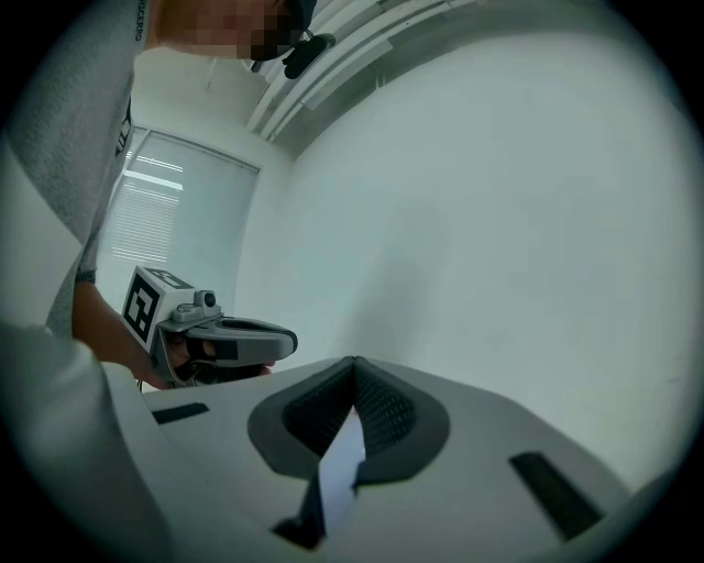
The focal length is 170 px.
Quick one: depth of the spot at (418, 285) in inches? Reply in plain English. In camera coordinates, the spot at (418, 285) has a depth of 17.1 inches.
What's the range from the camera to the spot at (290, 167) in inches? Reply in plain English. The camera is separated from the spot at (290, 167) by 51.8 inches.
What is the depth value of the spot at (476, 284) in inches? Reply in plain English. The distance from the camera to the spot at (476, 284) comes out to 13.2 inches.
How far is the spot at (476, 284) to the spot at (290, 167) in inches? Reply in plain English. A straight line from the spot at (476, 284) to the spot at (290, 167) would be 65.1 inches long.
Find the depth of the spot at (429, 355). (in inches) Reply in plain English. Along the camera's viewing axis, the spot at (429, 355) is 15.1 inches out.
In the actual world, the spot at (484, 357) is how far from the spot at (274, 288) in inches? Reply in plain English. The spot at (274, 288) lies at a distance from the spot at (484, 357) of about 42.5 inches.
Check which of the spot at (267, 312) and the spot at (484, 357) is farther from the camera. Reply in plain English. Between the spot at (267, 312) and the spot at (484, 357), the more distant from the lens is the spot at (267, 312).
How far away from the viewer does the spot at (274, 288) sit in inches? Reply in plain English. Seen from the camera, the spot at (274, 288) lies at a depth of 40.0 inches.
